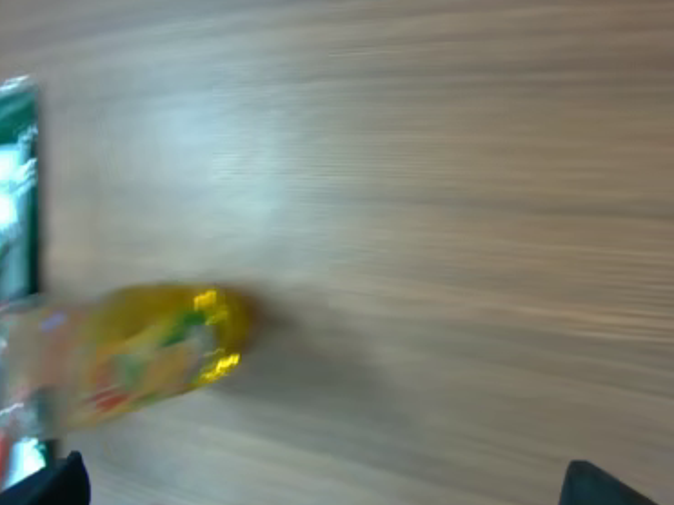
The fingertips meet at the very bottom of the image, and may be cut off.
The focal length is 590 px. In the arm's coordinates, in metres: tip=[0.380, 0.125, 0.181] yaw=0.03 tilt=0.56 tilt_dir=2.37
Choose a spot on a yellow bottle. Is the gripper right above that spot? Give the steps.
Yellow bottle: at (100, 356)
Going straight down, the gripper lands at: (490, 335)
Offset right in the image ≈ -0.144 m
Offset up in the image ≈ -0.006 m
Image right, in the arm's axes = (cos(yaw), sin(yaw)) = (cos(0.03), sin(0.03)) = (1.000, 0.030)
Image up, in the arm's axes = (-sin(yaw), cos(yaw)) = (-0.030, 1.000)
Move = offset right × image right + offset up × image up = -0.144 × (1.000, 0.030) + (-0.006) × (-0.030, 1.000) = (-0.144, -0.010) m
Target = tip + move = (0.380, 0.125) + (-0.144, -0.010) = (0.236, 0.115) m
Distance to move = √((-0.144)² + (-0.010)²) = 0.144 m
Lined up (within 0.02 m)? 0.144 ≥ 0.02, so no
